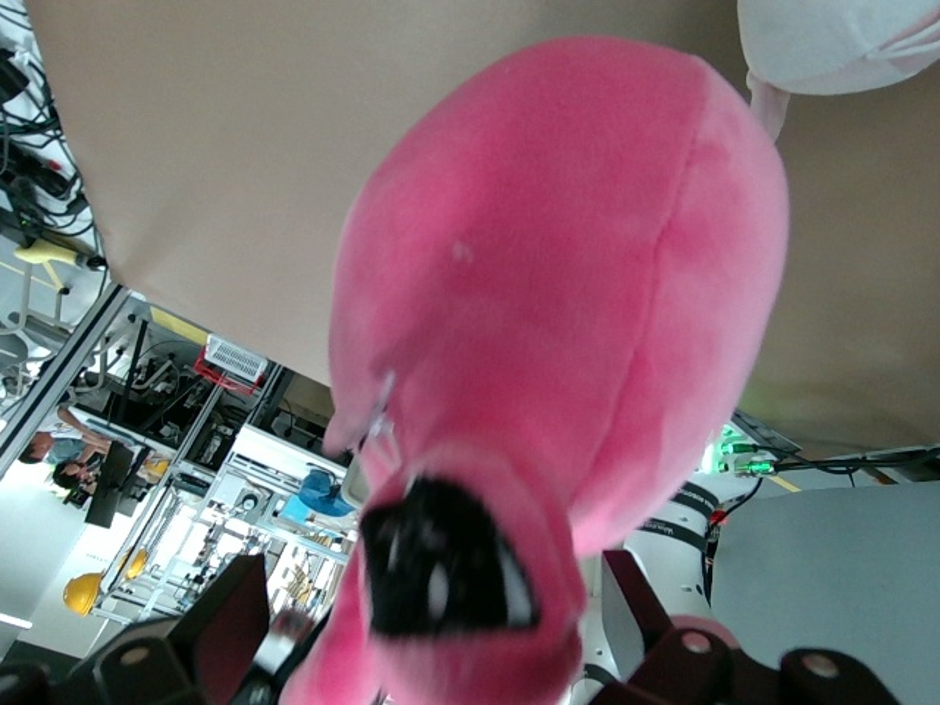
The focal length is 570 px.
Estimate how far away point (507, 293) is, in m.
0.18
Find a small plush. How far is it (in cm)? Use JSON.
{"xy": [560, 265], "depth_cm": 18.4}
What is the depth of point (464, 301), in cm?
18.7
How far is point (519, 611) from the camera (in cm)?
12.5
